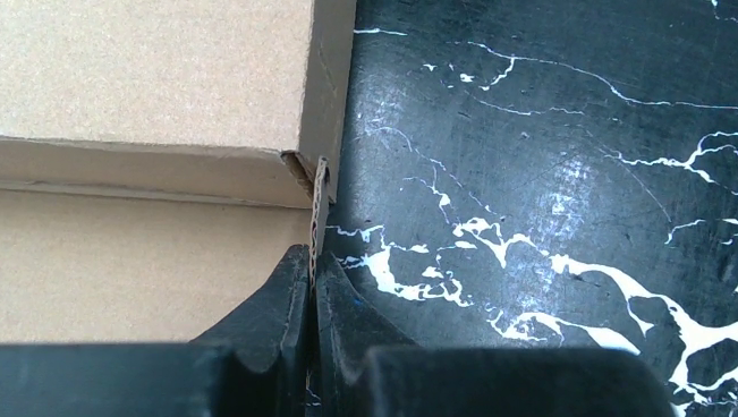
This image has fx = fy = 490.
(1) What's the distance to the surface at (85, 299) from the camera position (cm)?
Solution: 16.3 cm
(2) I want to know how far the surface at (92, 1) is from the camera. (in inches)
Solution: 4.7 in
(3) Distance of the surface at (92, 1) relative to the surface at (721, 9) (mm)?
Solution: 197 mm
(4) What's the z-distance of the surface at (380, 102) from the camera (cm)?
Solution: 17.5 cm
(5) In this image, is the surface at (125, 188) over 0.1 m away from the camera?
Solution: Yes
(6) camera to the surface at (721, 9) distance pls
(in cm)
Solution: 17.4 cm
